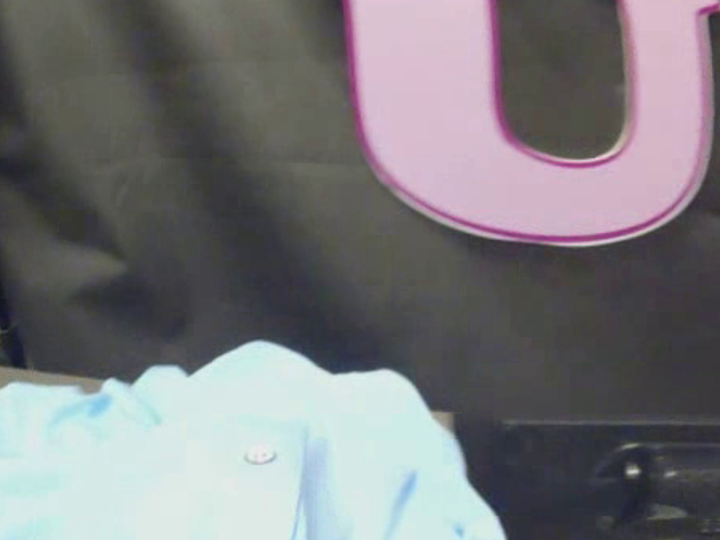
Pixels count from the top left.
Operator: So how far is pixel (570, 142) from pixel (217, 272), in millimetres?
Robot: 270
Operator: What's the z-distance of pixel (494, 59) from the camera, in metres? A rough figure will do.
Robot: 0.31
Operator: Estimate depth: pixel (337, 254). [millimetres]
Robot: 363
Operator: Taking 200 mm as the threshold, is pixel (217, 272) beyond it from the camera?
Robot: yes
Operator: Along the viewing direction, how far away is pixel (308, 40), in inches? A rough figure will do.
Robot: 12
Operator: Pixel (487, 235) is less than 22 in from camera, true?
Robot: yes
